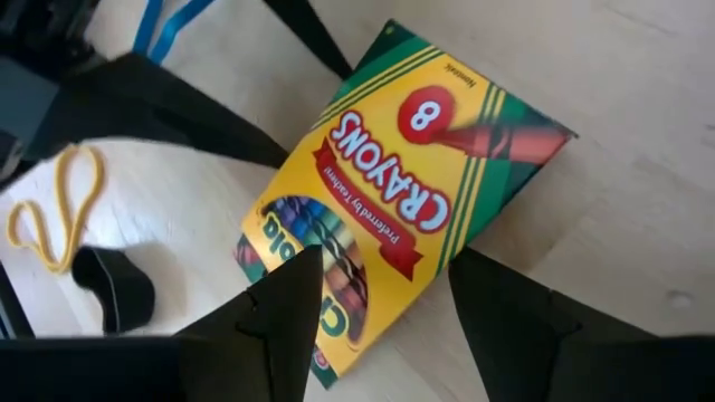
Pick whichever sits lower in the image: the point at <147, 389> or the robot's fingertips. The point at <147, 389>.
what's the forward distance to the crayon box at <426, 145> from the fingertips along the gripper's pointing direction About 19 mm.
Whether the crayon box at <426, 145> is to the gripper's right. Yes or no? Yes.
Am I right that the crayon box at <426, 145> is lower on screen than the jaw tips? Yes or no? No.
